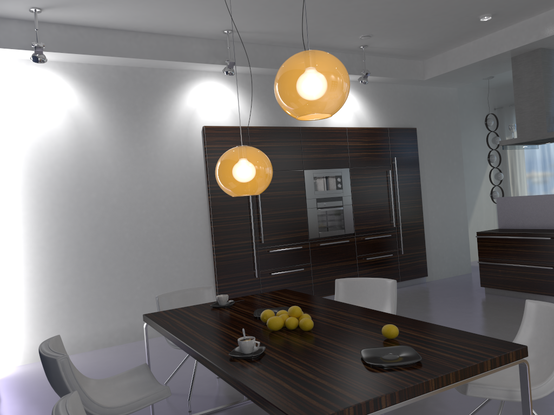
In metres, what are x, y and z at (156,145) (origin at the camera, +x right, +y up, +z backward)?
(-1.44, 0.75, -5.73)

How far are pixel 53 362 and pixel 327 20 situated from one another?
4.56 meters

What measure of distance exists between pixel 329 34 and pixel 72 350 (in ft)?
15.6

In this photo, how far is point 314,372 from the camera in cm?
191

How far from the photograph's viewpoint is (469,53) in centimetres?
672

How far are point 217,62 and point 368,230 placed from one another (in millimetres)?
3248

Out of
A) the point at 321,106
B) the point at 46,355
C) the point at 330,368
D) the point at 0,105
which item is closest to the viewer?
the point at 330,368

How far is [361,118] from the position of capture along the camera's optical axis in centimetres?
724

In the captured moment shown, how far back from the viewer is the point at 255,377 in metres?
1.89

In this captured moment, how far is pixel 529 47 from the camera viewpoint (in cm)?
613

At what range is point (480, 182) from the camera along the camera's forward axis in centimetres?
977

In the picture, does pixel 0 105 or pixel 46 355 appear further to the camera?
pixel 0 105

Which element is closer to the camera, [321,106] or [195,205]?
[321,106]

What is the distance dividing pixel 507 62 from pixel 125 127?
5.28m

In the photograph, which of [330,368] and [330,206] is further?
[330,206]

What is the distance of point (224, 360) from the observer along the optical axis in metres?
2.14

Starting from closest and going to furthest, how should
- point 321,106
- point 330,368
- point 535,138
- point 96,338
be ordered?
point 330,368 < point 321,106 < point 96,338 < point 535,138

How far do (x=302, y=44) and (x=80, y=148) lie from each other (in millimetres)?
3047

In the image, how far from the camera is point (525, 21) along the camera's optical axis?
5982mm

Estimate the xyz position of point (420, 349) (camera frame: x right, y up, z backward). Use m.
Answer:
(0.62, -0.61, -2.07)

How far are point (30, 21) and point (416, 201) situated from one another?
18.9ft

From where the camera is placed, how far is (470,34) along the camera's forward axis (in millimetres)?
6389

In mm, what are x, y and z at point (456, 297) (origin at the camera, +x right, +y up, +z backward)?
(2432, -1221, -6505)
